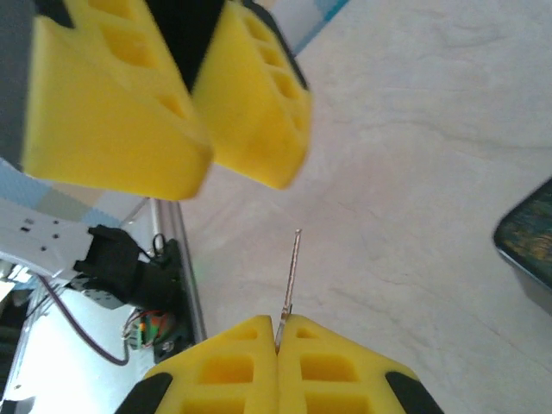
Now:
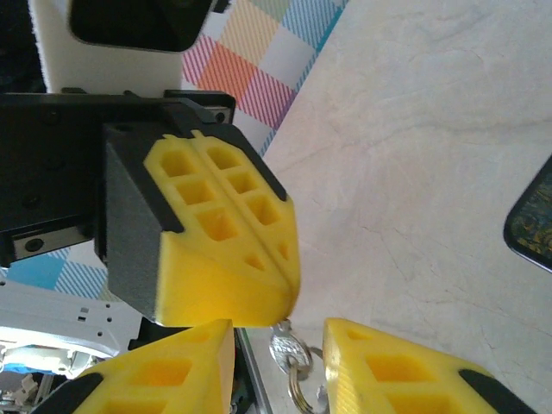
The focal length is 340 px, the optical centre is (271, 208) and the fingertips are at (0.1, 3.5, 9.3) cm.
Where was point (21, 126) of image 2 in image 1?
out of view
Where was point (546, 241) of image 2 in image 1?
[529, 247]
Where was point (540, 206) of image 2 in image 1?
[531, 217]
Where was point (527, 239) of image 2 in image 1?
[513, 242]
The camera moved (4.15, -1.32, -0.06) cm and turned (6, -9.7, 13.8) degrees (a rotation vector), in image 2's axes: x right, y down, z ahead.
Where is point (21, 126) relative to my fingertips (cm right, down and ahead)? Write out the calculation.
Match in image 1: out of view, so can't triangulate
Depth by eye ~ 9.5 cm
Right of the camera = (x - centre x) * depth / focal length = (21 - 271) * 9.5 / 340 = -7.0 cm
Down from the camera = (y - centre y) * depth / focal length = (126 - 208) * 9.5 / 340 = -2.3 cm
From the fingertips = (right, down, depth) - fingertips = (-7.0, -2.3, 9.5) - (0.1, 3.5, 9.3) = (-7.1, -5.8, 0.2) cm
Between the fingers? no
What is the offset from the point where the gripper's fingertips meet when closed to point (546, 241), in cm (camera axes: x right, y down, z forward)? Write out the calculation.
Match in image 1: (529, 247)
Lens distortion: small
With the camera's turn undone = (529, 247) rotated by (-6, 9.7, -13.8) degrees = (644, 211)
Disparity in x = 644 - 546 = 98 px
Pixels from centre = 644 - 271 = 373 px
Depth = (focal length * move right - pixels from centre * move ahead) / disparity = (340 * 4.15 - 373 * (-0.06)) / 98 = (1411 - (-22.38)) / 98 = 1433.38 / 98 = 14.6 cm
Right of the camera = (x - centre x) * depth / focal length = (546 - 271) * 14.6 / 340 = 11.8 cm
Down from the camera = (y - centre y) * depth / focal length = (241 - 208) * 14.6 / 340 = 1.4 cm
From the fingertips = (right, down, depth) - fingertips = (11.8, 1.4, 14.6) - (0.1, 3.5, 9.3) = (11.7, -2.1, 5.3) cm
Between the fingers? no
